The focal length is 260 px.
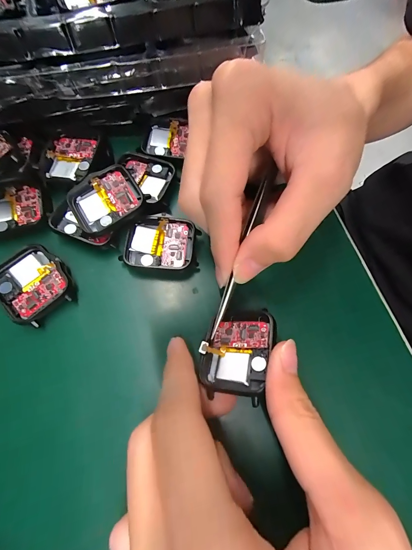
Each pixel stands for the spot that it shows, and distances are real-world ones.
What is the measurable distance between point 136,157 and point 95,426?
0.18 meters

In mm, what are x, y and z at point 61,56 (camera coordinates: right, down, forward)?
(-84, -127, 149)

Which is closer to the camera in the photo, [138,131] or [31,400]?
[31,400]

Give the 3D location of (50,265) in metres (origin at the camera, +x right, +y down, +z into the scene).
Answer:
(-0.094, -0.006, 0.154)

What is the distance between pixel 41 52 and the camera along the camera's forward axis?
0.482ft

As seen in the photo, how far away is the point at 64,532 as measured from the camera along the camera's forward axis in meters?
0.12

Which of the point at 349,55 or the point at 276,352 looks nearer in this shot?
the point at 276,352

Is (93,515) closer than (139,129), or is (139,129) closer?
(93,515)

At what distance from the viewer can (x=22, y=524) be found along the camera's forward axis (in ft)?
0.41

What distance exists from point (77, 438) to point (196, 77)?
0.809ft

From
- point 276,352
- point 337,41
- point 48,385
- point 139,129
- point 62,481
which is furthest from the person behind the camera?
point 337,41

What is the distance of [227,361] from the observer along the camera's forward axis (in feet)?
0.43

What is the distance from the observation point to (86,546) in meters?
0.12

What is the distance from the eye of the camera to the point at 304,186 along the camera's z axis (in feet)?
0.38

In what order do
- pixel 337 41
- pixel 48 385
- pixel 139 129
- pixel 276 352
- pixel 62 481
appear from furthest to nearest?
pixel 337 41, pixel 139 129, pixel 48 385, pixel 62 481, pixel 276 352

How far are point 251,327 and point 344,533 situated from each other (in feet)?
0.26

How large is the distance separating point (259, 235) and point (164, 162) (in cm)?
10.2

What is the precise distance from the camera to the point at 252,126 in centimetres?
11.0

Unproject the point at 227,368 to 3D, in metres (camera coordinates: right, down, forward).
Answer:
(0.011, 0.047, 0.130)

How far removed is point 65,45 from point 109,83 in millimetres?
27

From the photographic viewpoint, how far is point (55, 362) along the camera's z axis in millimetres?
168

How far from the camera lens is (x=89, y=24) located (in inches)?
5.69

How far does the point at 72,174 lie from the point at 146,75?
0.08 metres
